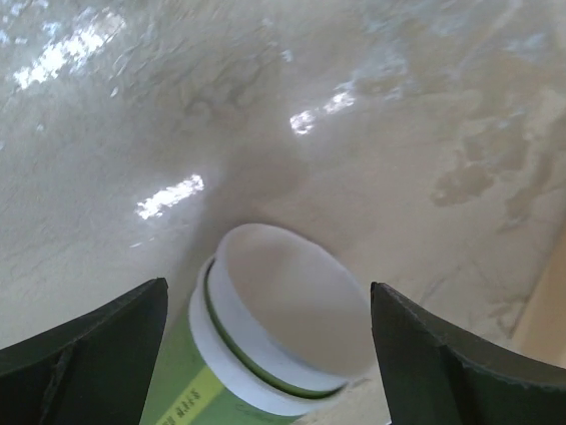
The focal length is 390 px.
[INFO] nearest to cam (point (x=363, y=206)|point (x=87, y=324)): point (x=87, y=324)
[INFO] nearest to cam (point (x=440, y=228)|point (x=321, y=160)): point (x=321, y=160)
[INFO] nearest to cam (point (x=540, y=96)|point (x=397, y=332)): point (x=397, y=332)
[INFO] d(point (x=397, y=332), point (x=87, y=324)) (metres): 0.082
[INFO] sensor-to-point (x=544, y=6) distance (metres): 0.181
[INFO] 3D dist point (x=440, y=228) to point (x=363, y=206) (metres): 0.054
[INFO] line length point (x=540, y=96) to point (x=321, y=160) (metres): 0.121
